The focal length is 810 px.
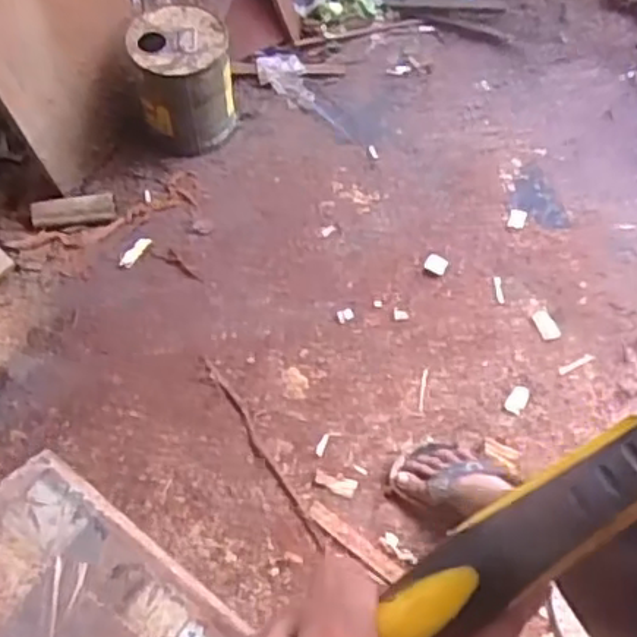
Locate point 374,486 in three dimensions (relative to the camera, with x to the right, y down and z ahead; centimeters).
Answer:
(8.4, 25.5, 123.8)

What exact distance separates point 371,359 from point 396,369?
0.04 meters

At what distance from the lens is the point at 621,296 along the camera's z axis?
135.8 centimetres

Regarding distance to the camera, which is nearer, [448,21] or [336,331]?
[336,331]

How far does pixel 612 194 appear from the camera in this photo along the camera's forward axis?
1489mm

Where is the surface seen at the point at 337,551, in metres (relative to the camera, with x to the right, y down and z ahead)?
(0.028, 0.339, 1.191)

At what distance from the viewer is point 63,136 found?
4.606 ft

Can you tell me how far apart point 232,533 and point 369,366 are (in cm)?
33.8

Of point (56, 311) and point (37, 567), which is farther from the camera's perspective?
point (56, 311)

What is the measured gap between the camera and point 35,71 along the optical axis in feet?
4.28

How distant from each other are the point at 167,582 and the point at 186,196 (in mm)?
1145

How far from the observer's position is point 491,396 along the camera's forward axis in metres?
1.30

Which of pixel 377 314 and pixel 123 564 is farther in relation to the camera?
pixel 377 314

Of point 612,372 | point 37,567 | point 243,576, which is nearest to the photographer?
point 37,567

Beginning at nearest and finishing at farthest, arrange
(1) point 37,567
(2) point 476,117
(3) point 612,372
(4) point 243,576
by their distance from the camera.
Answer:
(1) point 37,567, (4) point 243,576, (3) point 612,372, (2) point 476,117

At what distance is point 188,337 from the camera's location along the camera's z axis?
4.361ft

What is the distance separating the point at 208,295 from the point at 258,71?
50.4cm

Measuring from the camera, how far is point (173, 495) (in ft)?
4.03

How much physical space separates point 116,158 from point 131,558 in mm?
1247

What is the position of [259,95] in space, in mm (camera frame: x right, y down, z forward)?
(-114, -434, 1581)

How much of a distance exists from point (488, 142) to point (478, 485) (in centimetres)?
69.0

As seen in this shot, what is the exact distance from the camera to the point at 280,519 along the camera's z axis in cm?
121.1

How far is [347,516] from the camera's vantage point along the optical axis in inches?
47.95
